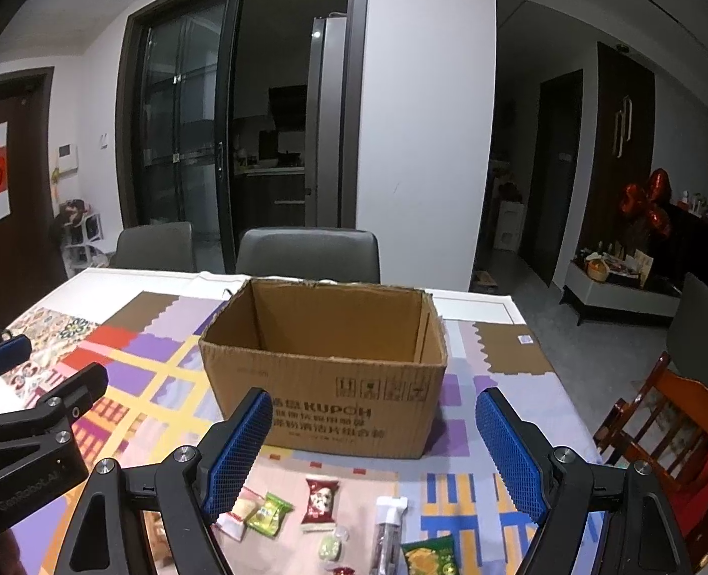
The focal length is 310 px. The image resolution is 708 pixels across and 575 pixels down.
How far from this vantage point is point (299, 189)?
11.045 ft

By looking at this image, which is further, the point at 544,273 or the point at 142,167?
the point at 544,273

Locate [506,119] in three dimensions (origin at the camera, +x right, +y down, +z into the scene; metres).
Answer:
(1.897, -2.188, 3.169)

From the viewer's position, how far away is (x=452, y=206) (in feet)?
4.469

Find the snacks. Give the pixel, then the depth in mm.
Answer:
(322, 499), 254 mm

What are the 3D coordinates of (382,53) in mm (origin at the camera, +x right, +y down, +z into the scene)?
(105, -1048, 1086)

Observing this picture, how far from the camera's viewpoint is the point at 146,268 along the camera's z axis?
0.887 m

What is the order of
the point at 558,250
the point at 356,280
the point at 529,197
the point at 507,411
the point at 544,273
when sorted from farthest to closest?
the point at 529,197 → the point at 544,273 → the point at 558,250 → the point at 356,280 → the point at 507,411

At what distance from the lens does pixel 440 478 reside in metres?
0.290

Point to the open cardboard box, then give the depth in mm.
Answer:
(330, 386), 265 mm

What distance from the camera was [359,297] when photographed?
38.8 centimetres

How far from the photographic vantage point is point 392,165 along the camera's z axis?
131.9cm

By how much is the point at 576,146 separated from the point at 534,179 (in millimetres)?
881

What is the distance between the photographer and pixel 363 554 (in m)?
0.212

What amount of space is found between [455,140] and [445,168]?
5.62 inches

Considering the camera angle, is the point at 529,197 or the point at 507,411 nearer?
the point at 507,411

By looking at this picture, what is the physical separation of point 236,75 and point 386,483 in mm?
4162

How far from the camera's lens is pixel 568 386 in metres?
1.351

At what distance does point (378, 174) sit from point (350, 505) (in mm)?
1319
